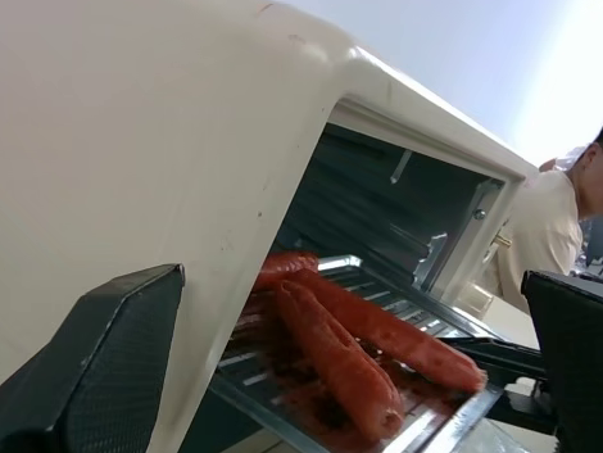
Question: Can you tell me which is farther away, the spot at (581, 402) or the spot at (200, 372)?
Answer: The spot at (200, 372)

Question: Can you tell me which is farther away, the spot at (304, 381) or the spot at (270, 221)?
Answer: The spot at (304, 381)

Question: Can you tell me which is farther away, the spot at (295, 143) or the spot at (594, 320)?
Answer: The spot at (295, 143)

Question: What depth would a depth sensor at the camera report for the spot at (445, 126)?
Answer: 16.7 cm

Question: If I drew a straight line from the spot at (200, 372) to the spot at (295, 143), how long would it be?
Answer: 5.3 cm

